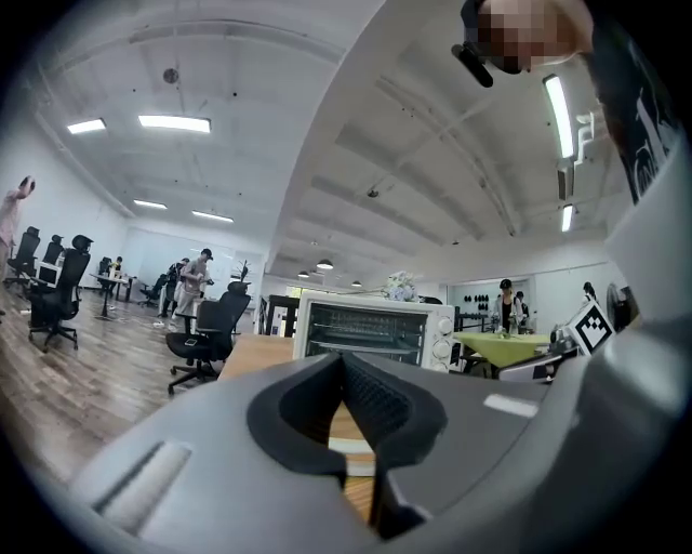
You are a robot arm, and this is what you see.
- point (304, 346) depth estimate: 0.387 metres
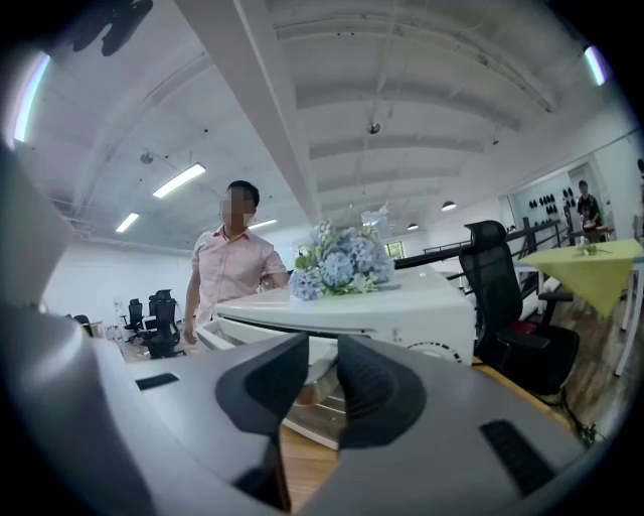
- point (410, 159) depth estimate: 3.585 metres
